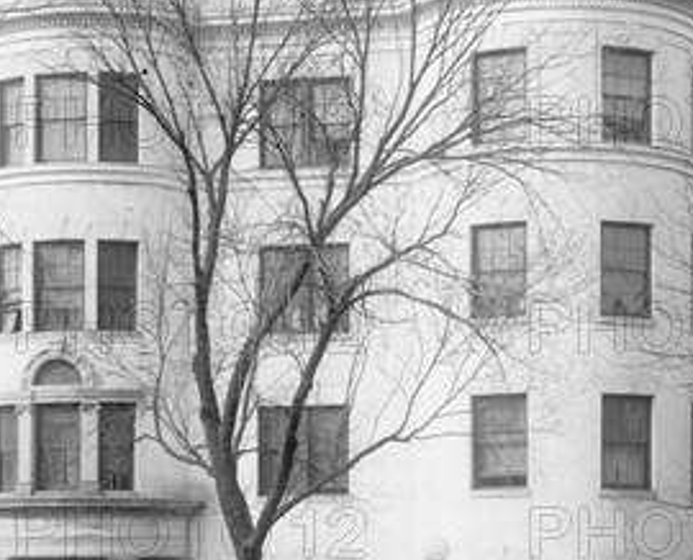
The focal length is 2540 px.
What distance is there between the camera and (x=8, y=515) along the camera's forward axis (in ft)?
155

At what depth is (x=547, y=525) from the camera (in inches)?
1809

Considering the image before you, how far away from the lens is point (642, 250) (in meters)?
47.0

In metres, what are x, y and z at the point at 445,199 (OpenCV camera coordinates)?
(1.84, -1.51, 47.50)

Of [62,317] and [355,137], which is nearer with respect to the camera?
[355,137]

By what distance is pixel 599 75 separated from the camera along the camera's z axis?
46357 mm

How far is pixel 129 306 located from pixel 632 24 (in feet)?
35.1

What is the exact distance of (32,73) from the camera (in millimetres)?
47904

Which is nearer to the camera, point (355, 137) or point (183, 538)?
point (355, 137)

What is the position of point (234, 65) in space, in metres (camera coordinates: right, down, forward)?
(-1.57, -3.01, 35.68)

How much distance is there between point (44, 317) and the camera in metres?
47.7

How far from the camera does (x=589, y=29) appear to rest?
46.2m

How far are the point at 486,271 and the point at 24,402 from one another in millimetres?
9072

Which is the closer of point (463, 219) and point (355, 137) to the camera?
point (355, 137)

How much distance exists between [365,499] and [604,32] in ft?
32.2

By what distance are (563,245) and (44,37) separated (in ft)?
34.7

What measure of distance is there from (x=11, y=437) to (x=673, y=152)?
13.6 metres

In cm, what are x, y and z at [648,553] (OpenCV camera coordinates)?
(551, 499, 4653)

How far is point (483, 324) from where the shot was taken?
151 ft

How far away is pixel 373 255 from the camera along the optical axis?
4830 cm

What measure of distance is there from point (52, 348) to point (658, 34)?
41.6ft
